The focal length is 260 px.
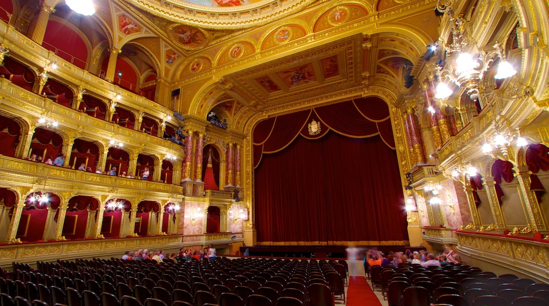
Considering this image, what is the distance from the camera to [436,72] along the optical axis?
21.1 feet

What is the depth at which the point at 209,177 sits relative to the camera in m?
18.8

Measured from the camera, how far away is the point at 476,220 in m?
8.84

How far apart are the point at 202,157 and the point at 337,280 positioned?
583 inches

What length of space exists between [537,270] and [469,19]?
6.80m

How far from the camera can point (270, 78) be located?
1775cm

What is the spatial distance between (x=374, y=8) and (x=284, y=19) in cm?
497

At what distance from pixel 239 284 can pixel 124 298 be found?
199cm

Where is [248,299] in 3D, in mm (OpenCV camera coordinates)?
(-330, 1859, 3336)

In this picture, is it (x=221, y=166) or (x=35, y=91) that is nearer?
(x=35, y=91)

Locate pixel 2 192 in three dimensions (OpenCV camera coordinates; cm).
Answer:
(-1033, 151, 1002)

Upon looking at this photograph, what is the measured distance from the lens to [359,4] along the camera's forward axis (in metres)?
13.5

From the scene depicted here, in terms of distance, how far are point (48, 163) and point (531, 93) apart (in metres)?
15.3

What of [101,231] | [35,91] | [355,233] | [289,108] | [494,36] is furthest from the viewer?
[289,108]

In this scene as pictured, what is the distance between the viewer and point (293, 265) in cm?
814

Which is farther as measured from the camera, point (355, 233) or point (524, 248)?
point (355, 233)

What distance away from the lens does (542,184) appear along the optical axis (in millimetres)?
7762

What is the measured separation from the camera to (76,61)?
14688 mm

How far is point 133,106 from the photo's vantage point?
14.8m

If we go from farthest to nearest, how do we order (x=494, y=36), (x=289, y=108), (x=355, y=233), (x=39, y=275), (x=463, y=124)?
(x=289, y=108), (x=355, y=233), (x=463, y=124), (x=494, y=36), (x=39, y=275)

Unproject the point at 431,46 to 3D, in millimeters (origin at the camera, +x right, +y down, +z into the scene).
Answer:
(5813, -3970, 9797)

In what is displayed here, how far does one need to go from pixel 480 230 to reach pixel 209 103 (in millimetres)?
15734

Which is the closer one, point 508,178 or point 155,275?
point 155,275
